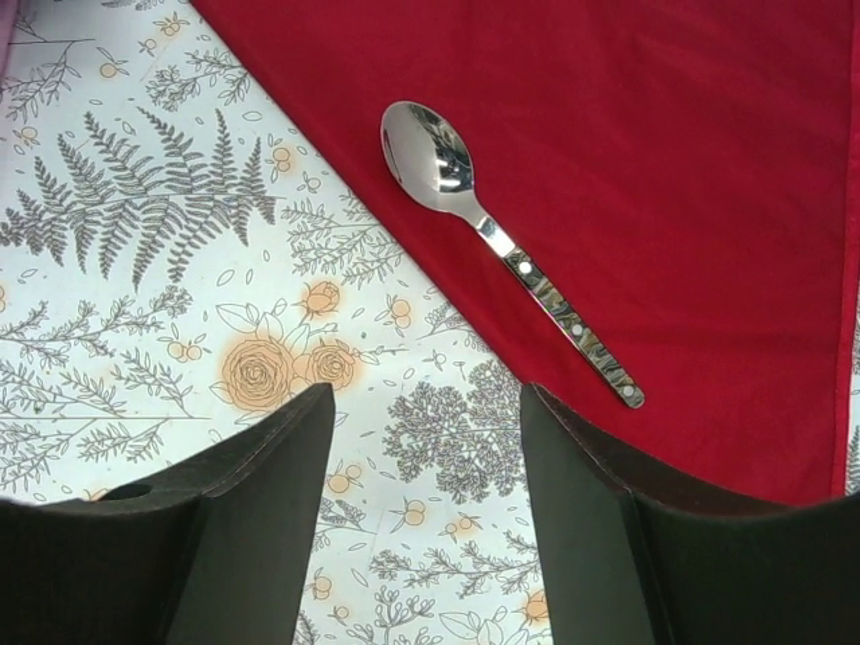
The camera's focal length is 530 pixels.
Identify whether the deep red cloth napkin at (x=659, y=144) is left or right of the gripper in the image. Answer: Right.
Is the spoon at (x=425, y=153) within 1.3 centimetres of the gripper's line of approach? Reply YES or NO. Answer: NO.
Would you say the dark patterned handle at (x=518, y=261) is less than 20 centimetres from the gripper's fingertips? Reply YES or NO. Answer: YES.
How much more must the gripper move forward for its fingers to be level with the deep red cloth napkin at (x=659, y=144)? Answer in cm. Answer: 19.6 centimetres.
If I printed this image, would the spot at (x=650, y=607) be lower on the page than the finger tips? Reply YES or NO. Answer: YES.
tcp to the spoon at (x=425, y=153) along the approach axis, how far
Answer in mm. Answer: 171 millimetres.
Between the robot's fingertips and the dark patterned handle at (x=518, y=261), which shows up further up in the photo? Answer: The dark patterned handle at (x=518, y=261).
